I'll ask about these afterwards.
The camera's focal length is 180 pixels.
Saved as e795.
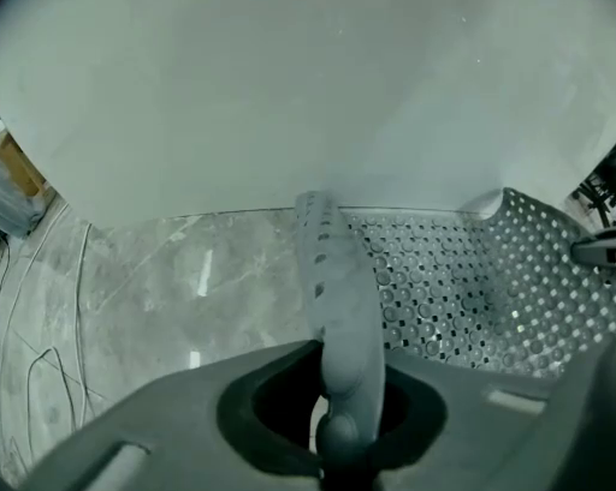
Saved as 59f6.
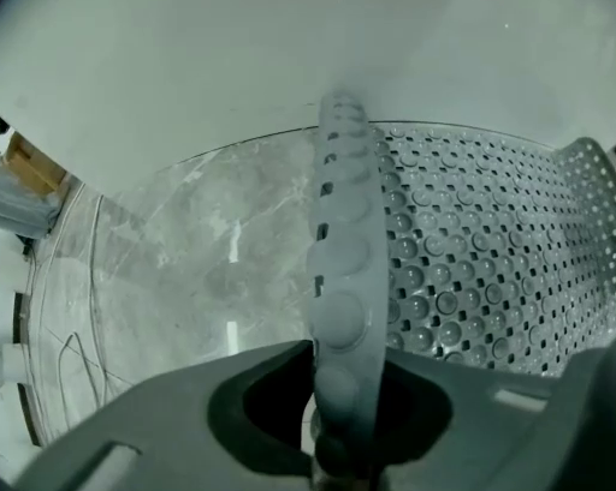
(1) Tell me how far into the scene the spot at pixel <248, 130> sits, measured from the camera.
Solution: Around 9.4 inches
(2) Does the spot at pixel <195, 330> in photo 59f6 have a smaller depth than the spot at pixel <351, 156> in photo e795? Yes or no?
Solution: Yes
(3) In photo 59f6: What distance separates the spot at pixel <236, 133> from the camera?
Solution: Around 9.6 inches
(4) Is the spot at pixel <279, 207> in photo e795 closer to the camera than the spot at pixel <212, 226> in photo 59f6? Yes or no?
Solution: No
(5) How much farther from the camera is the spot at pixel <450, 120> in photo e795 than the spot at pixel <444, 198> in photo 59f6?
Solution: 1.9 inches
